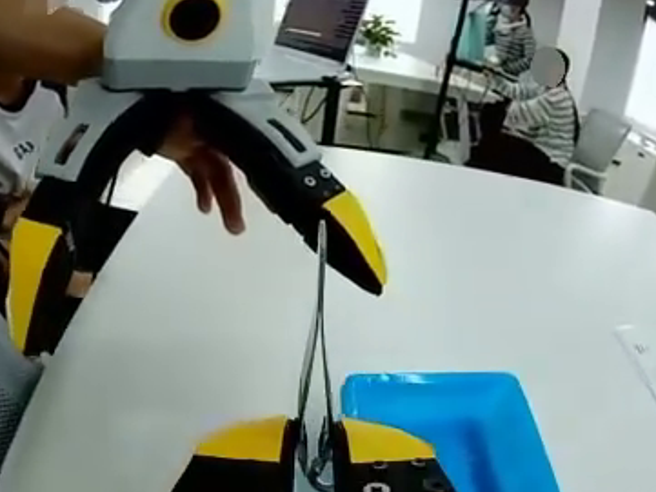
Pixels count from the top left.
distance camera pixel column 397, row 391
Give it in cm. 22.4 cm or so.
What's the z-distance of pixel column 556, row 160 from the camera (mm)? The camera is 1763 mm from pixel column 556, row 160.
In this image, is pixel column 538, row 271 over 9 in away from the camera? yes
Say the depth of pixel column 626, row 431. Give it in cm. Estimated at 24.1 cm.
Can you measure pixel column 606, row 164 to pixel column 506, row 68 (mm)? approx 830 mm
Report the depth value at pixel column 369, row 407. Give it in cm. Roughly 22.9 cm.
